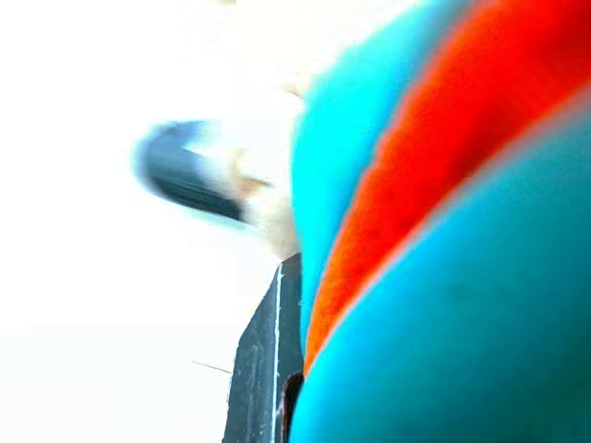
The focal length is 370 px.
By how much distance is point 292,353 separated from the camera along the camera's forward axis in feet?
0.202

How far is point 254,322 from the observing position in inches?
2.93

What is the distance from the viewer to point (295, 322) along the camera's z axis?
0.066 meters

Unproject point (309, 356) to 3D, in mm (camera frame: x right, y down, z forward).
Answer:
(3, 21, 57)

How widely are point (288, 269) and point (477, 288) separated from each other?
0.133 ft

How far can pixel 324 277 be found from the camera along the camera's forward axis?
0.059m

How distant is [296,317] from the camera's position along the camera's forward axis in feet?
0.218

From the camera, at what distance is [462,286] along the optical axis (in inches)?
1.75

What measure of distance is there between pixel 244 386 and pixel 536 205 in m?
0.056

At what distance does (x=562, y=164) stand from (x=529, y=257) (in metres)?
0.012

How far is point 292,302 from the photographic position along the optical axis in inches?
2.73

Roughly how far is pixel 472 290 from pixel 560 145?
0.069ft

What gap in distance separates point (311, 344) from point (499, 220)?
0.105 ft

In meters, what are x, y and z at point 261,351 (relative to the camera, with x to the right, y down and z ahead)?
(-0.005, 0.024, 0.066)

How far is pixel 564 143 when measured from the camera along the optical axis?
0.146ft

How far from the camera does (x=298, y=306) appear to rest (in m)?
0.068

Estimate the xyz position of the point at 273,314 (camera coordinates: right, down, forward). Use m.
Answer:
(-0.003, 0.017, 0.068)
